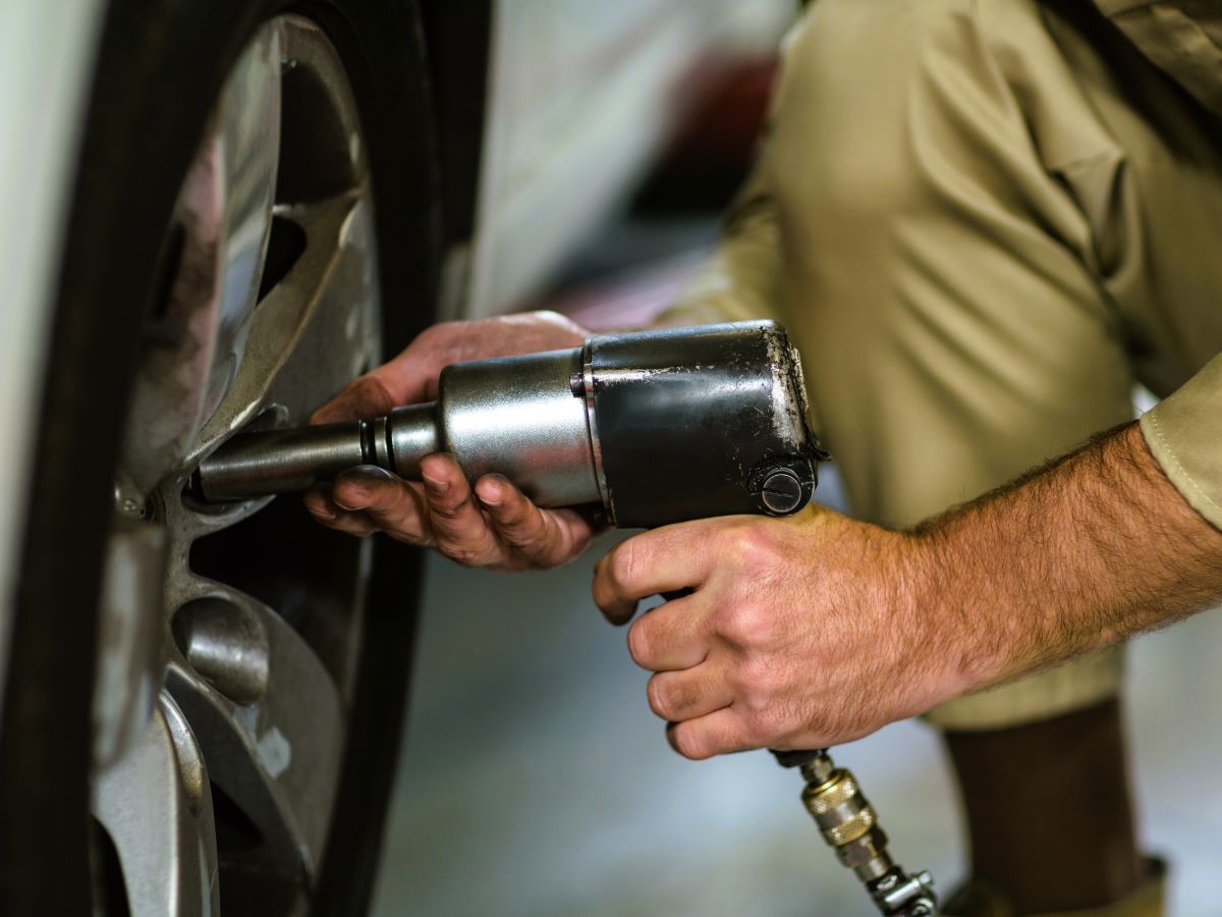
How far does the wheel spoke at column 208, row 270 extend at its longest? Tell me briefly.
Estimated 16.5 cm.
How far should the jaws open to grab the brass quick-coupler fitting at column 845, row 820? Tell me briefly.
Around 2.3 cm across.
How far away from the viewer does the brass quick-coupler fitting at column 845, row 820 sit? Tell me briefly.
The depth is 83.0 cm.
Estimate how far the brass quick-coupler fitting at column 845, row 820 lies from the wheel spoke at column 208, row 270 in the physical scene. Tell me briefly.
About 33.9 cm, straight-line.
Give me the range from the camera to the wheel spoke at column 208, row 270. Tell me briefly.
The wheel spoke at column 208, row 270 sits about 70.1 cm away.
